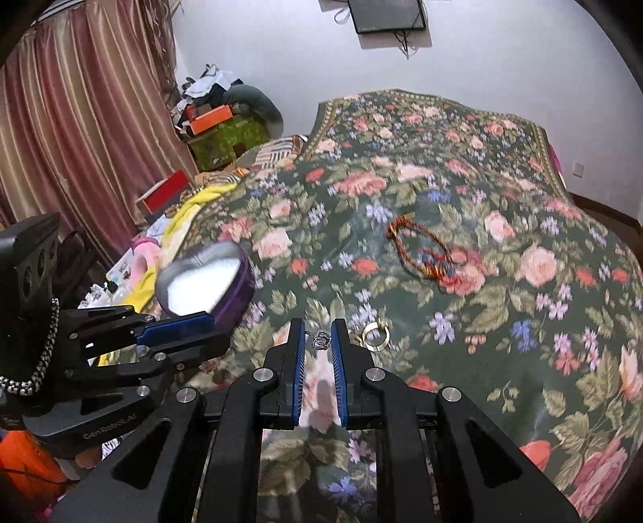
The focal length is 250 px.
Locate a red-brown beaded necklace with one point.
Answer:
(425, 254)

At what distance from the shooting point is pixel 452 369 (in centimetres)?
12.7

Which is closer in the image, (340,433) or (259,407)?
(259,407)

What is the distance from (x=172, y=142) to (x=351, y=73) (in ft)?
4.402

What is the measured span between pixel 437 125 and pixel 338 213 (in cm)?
55.4

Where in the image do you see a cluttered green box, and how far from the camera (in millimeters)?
[225, 141], 1394 millimeters

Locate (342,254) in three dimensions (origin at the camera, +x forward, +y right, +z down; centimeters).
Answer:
(24.0, 2.8, -1.1)

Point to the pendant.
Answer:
(320, 337)

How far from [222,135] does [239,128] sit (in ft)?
0.486

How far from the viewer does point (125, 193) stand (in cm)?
131.8

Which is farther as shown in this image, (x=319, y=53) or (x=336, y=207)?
(x=319, y=53)

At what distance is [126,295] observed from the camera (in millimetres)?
460

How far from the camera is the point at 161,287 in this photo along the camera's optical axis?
0.725 ft

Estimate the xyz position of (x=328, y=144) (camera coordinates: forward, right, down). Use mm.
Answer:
(576, 40, -307)

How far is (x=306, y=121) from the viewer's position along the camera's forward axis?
155.3 centimetres

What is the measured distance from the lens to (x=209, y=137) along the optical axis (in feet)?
4.600

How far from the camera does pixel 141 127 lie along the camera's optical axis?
1.270 m

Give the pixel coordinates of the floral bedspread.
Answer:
(502, 201)

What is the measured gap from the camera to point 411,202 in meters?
0.241

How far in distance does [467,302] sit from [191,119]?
1.830 meters

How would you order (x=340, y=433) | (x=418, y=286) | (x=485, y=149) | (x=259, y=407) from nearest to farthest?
1. (x=259, y=407)
2. (x=340, y=433)
3. (x=418, y=286)
4. (x=485, y=149)
